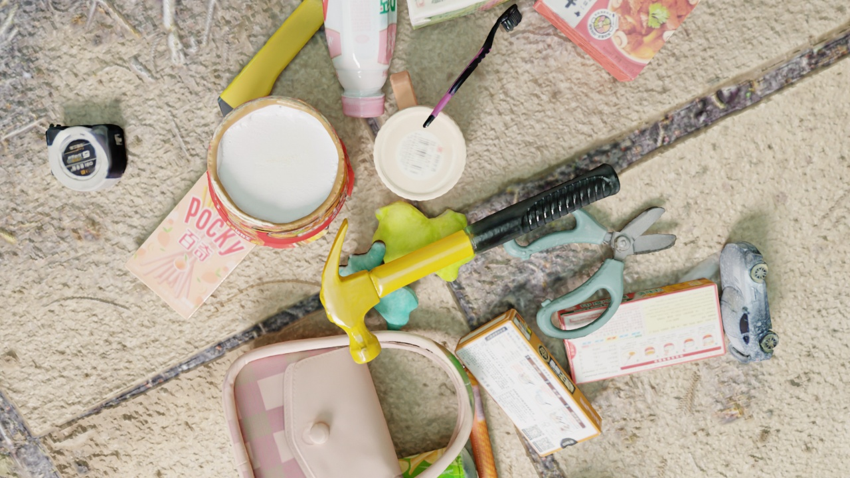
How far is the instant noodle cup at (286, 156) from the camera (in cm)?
54.0
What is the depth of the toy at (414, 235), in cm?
60.6
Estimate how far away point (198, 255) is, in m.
0.600
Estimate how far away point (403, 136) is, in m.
0.508
